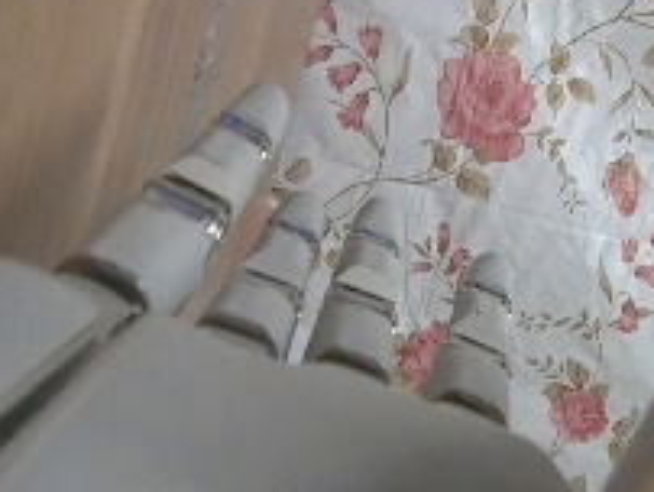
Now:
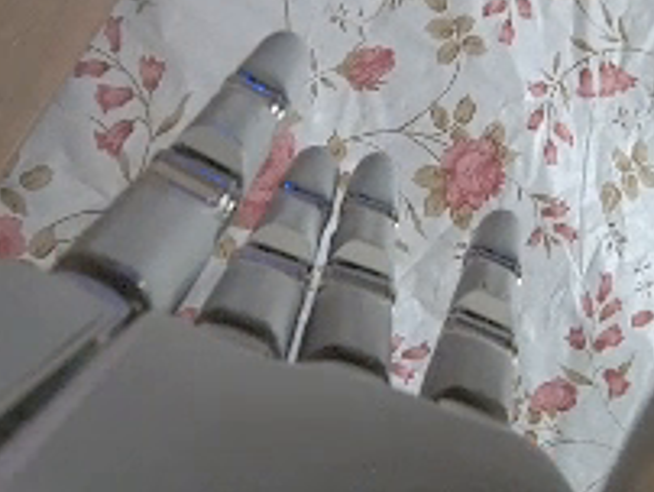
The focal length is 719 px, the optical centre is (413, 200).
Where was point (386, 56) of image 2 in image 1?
out of view
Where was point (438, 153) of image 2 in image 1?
out of view
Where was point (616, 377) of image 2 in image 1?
out of view
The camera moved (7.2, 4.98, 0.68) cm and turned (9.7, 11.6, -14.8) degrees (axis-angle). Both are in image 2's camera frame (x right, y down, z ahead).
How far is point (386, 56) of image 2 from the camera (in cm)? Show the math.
Same point in image 1: out of view, so can't triangulate
Depth ≈ 59.2 cm
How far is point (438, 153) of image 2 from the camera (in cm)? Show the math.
Same point in image 1: out of view, so can't triangulate
Depth ≈ 60.2 cm
